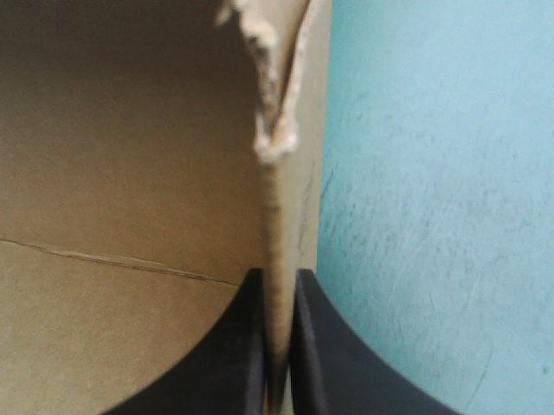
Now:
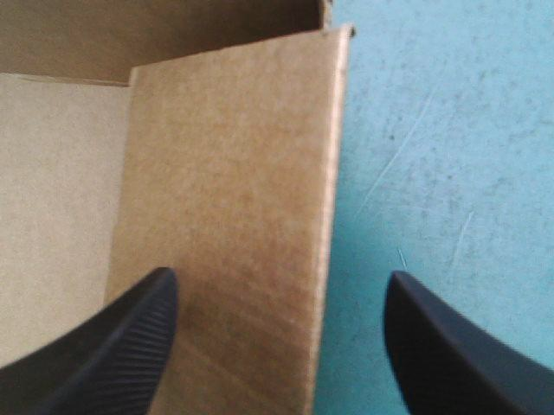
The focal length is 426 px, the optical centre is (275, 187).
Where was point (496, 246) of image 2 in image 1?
[498, 303]
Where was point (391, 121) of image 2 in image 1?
[427, 214]
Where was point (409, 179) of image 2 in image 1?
[438, 252]
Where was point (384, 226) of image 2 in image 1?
[421, 282]
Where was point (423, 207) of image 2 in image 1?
[448, 272]
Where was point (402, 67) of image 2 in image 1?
[434, 182]
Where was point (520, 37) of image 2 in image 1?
[510, 171]
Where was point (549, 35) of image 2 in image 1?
[529, 171]
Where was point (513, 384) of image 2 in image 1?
on the gripper
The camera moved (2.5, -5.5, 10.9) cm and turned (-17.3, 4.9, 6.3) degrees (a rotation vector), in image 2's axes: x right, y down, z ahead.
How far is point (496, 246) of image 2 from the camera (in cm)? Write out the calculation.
Same point in image 1: (498, 303)
Lens distortion: small
Without the rotation = (498, 303) rotated by (17.3, -4.9, -6.3) degrees = (452, 148)
Parallax in y = 148 - 246 = -98 px
Pixels from centre = 148 - 187 = -39 px
Depth = (focal length * move down - pixels from centre * move ahead) / parallax = (426 * (-5.5) - (-39) * 10.9) / (-98) = (-2343 - (-425.1)) / (-98) = -1917.9 / (-98) = 19.6 cm
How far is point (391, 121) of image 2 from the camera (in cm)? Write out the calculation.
Same point in image 1: (427, 214)
Lens distortion: small
Without the rotation = (427, 214) rotated by (17.3, -4.9, -6.3) degrees = (386, 69)
Parallax in y = 69 - 121 = -52 px
Pixels from centre = 69 - 187 = -118 px
Depth = (focal length * move down - pixels from centre * move ahead) / parallax = (426 * (-5.5) - (-118) * 10.9) / (-52) = (-2343 - (-1286.2)) / (-52) = -1056.8 / (-52) = 20.3 cm
